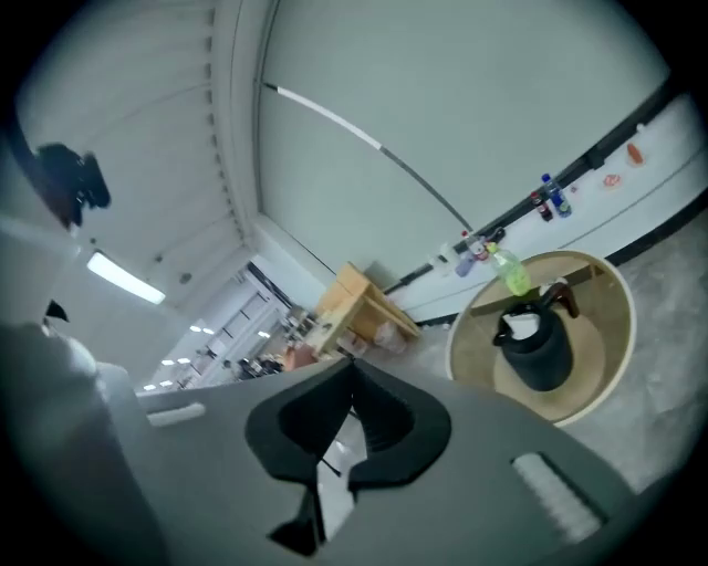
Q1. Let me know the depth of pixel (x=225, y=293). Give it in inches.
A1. Roughly 239.0 in

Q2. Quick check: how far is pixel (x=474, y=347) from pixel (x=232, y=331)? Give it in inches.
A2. Roughly 318.4 in

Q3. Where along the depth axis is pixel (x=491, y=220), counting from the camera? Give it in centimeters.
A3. Roughly 78.2 cm

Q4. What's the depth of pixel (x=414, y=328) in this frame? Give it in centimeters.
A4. Roughly 152.8 cm

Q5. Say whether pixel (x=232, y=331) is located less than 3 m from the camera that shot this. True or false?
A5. False

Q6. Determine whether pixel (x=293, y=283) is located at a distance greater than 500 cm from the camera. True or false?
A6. False

